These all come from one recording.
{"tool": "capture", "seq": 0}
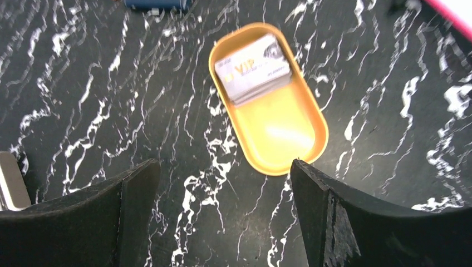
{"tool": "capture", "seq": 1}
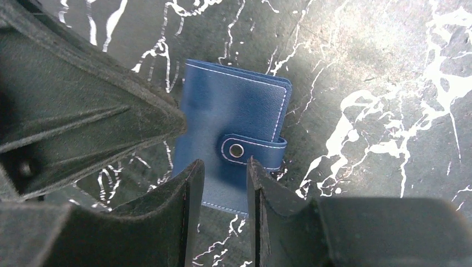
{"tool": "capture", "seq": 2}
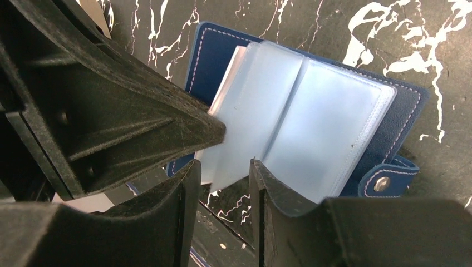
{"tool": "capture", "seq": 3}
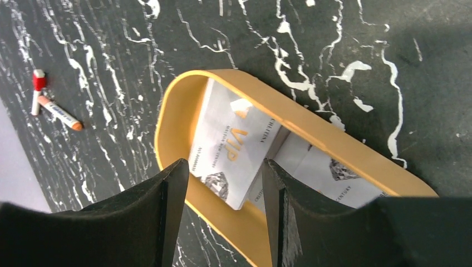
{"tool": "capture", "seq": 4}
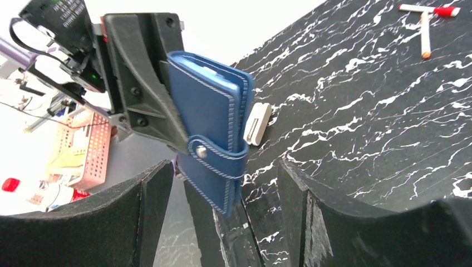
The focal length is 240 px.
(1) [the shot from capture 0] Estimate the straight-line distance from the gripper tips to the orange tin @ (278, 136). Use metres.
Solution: I'd put it at 0.186 m.
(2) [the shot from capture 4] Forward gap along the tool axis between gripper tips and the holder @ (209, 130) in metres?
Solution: 0.021 m more.
